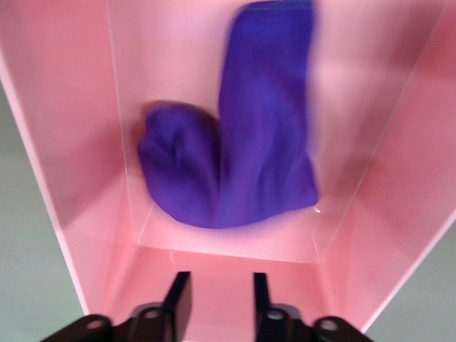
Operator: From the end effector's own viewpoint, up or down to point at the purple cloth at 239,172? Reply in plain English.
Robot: To be aimed dead at the purple cloth at 239,172, I should move in my camera view up.
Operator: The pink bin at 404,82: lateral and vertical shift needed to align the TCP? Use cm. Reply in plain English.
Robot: Depth aside, aligning with the pink bin at 404,82 needs a move of 13.5 cm right and 12.4 cm up.
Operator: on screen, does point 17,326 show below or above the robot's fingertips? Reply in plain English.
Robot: Point 17,326 appears below the robot's fingertips in the picture.
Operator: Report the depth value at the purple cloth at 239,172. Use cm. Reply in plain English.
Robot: In camera coordinates, the purple cloth at 239,172 has a depth of 25.0 cm.
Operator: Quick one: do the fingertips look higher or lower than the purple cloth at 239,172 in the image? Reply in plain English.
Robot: In the image, the fingertips appear lower than the purple cloth at 239,172.
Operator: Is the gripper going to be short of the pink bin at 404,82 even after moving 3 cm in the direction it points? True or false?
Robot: True.
